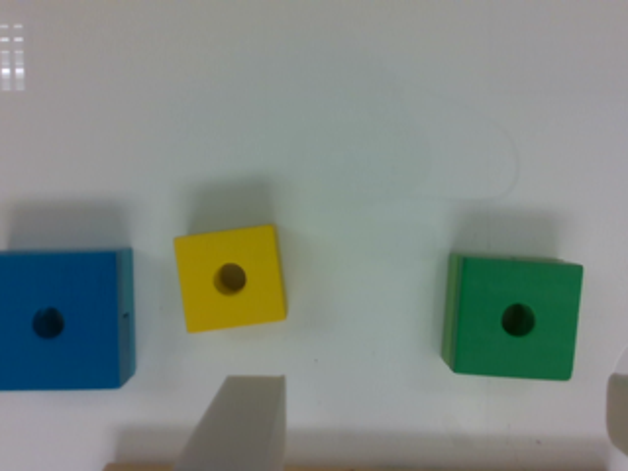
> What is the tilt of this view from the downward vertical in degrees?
4
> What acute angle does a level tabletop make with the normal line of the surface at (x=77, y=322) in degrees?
87
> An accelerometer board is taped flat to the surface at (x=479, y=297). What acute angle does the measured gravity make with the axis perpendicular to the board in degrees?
2
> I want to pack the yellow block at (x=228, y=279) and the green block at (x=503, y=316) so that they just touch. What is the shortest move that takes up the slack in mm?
80
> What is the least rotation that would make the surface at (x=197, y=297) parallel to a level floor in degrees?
3
